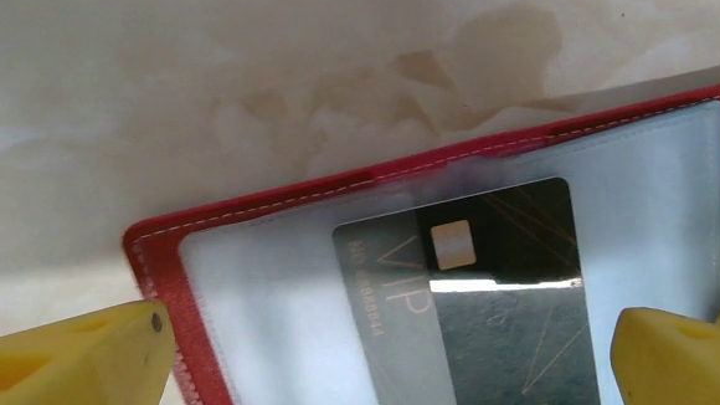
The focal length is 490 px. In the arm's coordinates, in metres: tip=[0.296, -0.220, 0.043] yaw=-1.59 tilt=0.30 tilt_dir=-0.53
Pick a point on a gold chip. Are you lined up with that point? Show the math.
Gold chip: pixel (453, 245)
Where the gripper would land: (380, 282)
Gap right in the image ≈ 0.016 m
Gap up in the image ≈ 0.009 m
Image right, in the arm's axes = (cos(yaw), sin(yaw)) = (cos(-1.59), sin(-1.59)) = (-0.019, -1.000)
Image up, in the arm's axes = (-sin(yaw), cos(yaw)) = (1.000, -0.019)
Move = gap right × image right + gap up × image up = 0.016 × (-0.019, -1.000) + 0.009 × (1.000, -0.019) = (0.009, -0.016) m
New position = tip + move = (0.296, -0.220) + (0.009, -0.016) = (0.305, -0.236) m
Distance to move = √(0.009² + (-0.016)²) = 0.018 m
Lined up (within 0.02 m)? 0.018 < 0.02, so yes
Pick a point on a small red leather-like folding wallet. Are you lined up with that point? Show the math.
Small red leather-like folding wallet: pixel (248, 211)
Where the gripper would land: (380, 282)
Gap right in the image ≈ -0.030 m
Gap up in the image ≈ 0.015 m
Image right, in the arm's axes = (cos(yaw), sin(yaw)) = (cos(-1.59), sin(-1.59)) = (-0.019, -1.000)
Image up, in the arm's axes = (-sin(yaw), cos(yaw)) = (1.000, -0.019)
Move = gap right × image right + gap up × image up = -0.030 × (-0.019, -1.000) + 0.015 × (1.000, -0.019) = (0.016, 0.030) m
New position = tip + move = (0.296, -0.220) + (0.016, 0.030) = (0.312, -0.190) m
Distance to move = √(0.016² + 0.030²) = 0.034 m
Lined up (within 0.02 m)? 0.034 ≥ 0.02, so no
